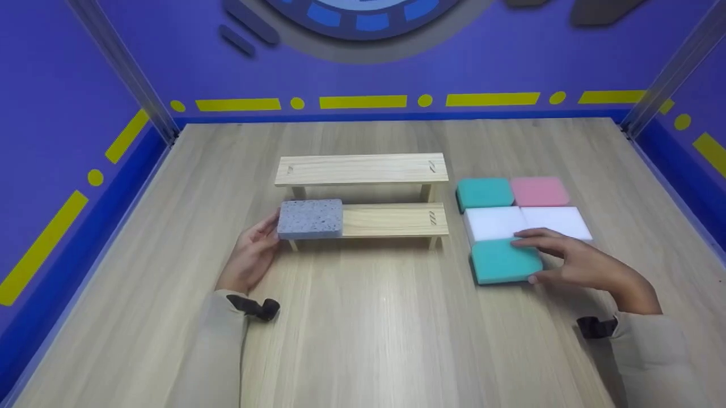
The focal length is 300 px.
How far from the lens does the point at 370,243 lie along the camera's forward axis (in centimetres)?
56.1

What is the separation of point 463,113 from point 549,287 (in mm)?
456

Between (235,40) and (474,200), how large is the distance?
60.3cm

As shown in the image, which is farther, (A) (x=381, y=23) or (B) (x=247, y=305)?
(A) (x=381, y=23)

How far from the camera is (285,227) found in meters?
0.50

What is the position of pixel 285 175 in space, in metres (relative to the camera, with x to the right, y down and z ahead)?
(-0.128, -0.041, 0.527)

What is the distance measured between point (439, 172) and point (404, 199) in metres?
0.13

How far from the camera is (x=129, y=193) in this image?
719 mm

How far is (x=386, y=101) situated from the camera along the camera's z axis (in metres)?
0.75

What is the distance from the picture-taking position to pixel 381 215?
1.756 feet

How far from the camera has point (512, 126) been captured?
74.8 centimetres

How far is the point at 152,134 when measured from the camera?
31.36 inches

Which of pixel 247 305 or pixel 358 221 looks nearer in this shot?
pixel 247 305

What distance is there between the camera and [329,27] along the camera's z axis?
61.8cm

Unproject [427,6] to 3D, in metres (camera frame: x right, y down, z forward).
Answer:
(0.135, -0.377, 0.589)

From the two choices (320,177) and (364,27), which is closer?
(320,177)

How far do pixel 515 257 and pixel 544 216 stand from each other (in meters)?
0.11

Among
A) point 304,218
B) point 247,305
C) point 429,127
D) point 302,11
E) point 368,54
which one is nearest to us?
point 247,305

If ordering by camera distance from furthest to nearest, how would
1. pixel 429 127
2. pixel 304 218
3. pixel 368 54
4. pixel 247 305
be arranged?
pixel 429 127 → pixel 368 54 → pixel 304 218 → pixel 247 305

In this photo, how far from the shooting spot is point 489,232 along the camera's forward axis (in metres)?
0.53

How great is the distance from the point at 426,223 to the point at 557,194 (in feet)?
0.89

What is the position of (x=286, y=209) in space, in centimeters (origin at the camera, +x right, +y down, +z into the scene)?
(-12.6, 2.0, 52.6)

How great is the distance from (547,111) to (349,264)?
620 millimetres
